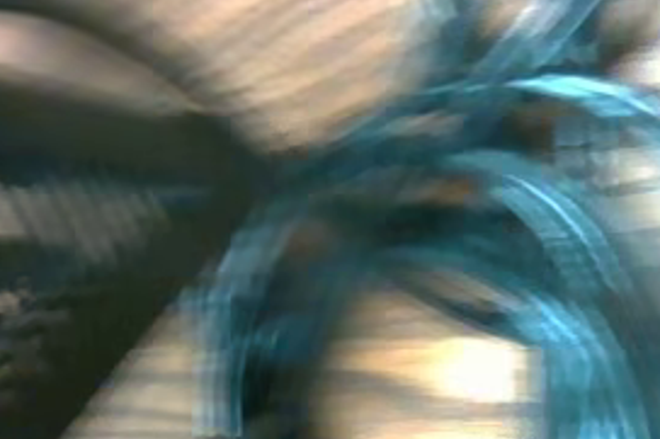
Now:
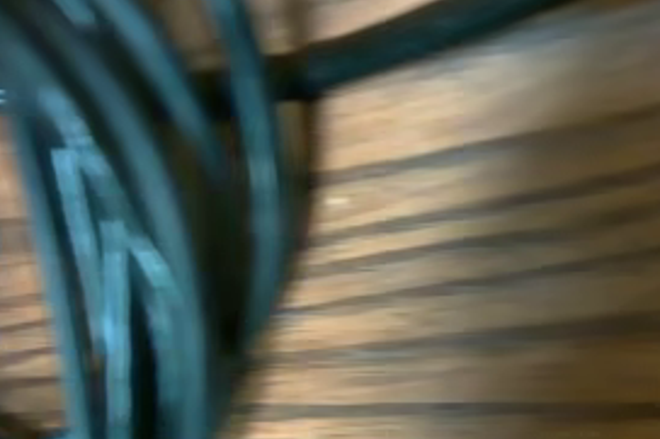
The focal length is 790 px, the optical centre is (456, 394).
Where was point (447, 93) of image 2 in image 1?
out of view
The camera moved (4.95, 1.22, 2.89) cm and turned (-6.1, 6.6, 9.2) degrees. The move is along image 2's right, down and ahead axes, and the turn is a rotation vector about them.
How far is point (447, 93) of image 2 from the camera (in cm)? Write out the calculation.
In image 1: out of view, so can't triangulate
Depth by eye: about 8.6 cm
